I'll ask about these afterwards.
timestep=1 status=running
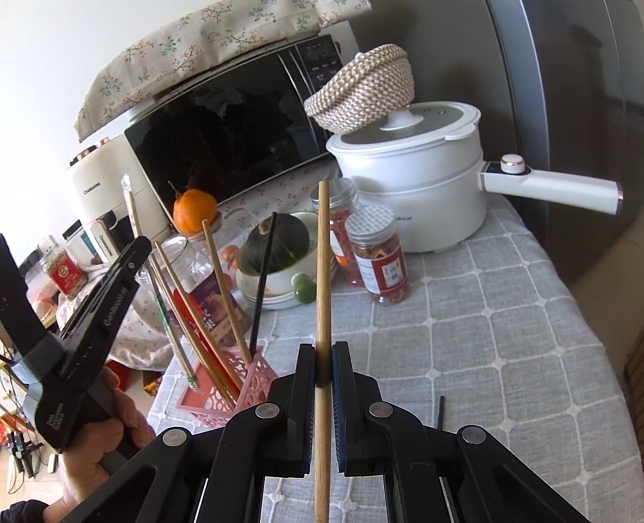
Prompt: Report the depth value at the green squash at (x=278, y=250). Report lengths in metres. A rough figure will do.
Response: 0.41

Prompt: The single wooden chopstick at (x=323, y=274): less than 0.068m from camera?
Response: no

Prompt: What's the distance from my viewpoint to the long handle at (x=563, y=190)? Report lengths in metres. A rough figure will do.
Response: 0.27

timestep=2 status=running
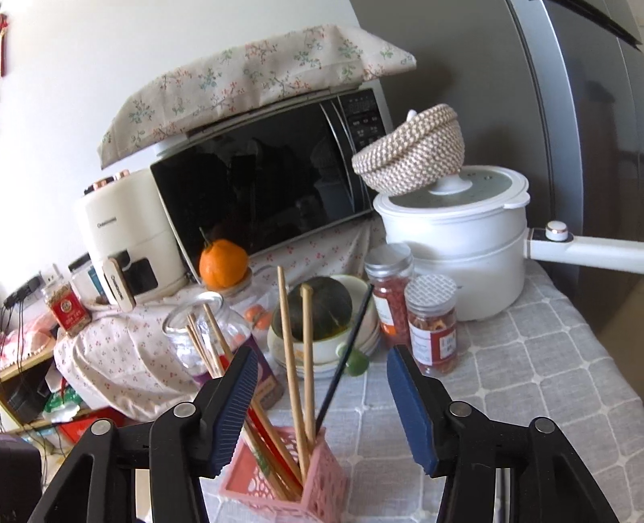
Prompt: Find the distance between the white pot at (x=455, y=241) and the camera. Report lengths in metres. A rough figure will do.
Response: 0.33

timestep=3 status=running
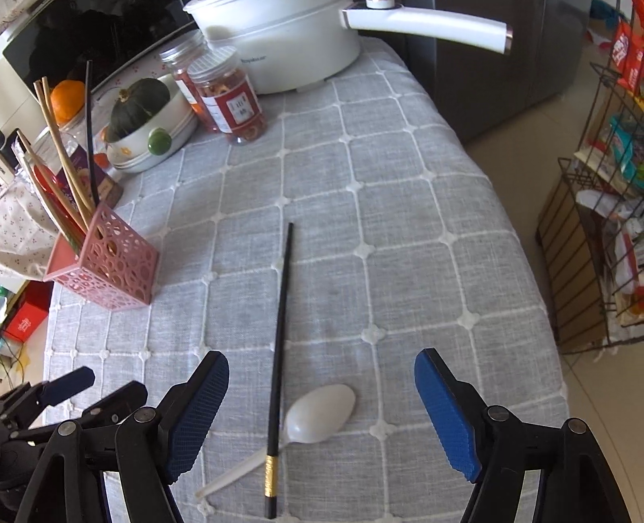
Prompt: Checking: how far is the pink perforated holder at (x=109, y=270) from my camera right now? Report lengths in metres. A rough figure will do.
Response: 0.22

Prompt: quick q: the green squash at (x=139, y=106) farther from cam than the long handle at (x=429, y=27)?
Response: yes

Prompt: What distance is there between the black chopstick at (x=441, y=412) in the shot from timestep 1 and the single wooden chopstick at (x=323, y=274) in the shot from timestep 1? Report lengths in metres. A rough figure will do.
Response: 0.21

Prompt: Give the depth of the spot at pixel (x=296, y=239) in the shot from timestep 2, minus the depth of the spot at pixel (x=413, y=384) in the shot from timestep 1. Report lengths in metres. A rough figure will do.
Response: 0.31

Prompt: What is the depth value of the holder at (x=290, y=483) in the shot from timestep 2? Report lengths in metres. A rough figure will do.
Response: 0.21

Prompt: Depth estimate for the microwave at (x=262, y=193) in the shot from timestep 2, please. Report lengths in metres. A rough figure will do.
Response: 0.53

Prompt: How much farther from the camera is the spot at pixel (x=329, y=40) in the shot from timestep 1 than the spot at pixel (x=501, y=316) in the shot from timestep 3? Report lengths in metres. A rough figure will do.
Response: 0.27

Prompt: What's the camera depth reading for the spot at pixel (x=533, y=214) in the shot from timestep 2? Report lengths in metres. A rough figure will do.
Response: 0.46

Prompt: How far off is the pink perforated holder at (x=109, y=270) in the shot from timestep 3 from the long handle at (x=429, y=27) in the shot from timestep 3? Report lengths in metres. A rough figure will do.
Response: 0.43

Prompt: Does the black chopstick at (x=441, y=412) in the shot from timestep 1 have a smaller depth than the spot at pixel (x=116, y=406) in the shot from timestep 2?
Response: yes

